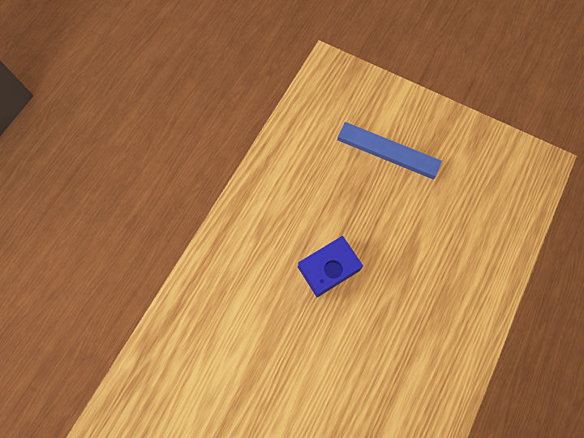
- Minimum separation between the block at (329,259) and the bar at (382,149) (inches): 6.6 in
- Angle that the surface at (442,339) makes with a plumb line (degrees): 90 deg
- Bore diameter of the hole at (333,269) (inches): 1.1 in
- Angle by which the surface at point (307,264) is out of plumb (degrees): 90 deg
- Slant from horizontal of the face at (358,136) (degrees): 0 deg
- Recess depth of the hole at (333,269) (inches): 0.7 in
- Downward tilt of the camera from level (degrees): 72 deg
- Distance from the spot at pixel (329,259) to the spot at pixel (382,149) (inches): 8.8 in
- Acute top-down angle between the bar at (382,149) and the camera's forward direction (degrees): 65 deg
